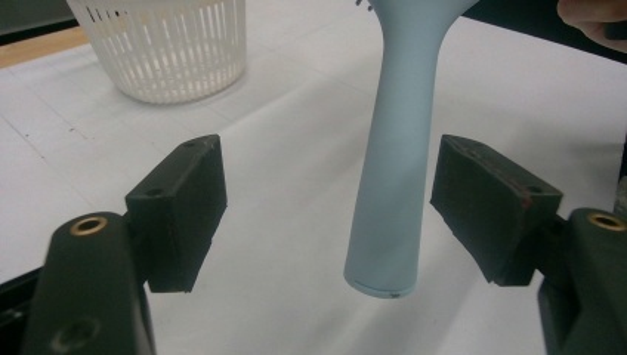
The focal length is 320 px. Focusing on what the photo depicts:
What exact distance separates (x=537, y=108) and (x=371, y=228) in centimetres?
30.4

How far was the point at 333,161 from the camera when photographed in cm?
25.1

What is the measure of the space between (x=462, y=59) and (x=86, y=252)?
43.2 cm

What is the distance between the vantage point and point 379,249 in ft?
0.41

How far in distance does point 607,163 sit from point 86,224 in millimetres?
365

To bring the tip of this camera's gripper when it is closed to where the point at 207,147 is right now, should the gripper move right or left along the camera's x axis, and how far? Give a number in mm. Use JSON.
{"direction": "left", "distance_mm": 37}

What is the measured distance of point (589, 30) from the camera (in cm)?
18.2

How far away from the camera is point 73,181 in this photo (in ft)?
0.72

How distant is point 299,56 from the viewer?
1.192 feet

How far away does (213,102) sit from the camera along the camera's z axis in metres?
0.29

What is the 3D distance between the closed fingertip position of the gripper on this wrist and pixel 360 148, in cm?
16.1

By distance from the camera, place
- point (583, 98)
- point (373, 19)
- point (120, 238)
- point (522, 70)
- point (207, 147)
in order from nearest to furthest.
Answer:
point (120, 238), point (207, 147), point (583, 98), point (522, 70), point (373, 19)

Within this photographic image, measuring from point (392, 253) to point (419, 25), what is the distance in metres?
0.09

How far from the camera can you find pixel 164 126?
265 millimetres

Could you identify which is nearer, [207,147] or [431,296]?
[207,147]

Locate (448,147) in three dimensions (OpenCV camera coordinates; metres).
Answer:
(0.043, -0.010, 0.103)

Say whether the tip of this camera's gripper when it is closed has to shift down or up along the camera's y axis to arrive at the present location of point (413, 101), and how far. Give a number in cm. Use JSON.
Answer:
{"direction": "up", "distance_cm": 2.4}

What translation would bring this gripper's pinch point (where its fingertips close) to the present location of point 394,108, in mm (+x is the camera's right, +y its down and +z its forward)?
(26, -22, 14)

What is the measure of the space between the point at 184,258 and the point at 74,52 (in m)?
0.37

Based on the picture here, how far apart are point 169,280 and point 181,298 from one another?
0.11 m

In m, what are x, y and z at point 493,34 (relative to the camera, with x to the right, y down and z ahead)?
(0.258, -0.206, 0.457)

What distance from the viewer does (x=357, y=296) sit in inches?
7.03

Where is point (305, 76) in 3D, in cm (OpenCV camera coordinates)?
(-0.9, -10.6, 33.6)

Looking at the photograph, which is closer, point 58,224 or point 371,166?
point 371,166

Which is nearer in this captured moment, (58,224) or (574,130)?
(58,224)

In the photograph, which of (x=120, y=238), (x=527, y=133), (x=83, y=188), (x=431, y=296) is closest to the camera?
(x=120, y=238)

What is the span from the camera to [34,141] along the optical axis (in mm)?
242
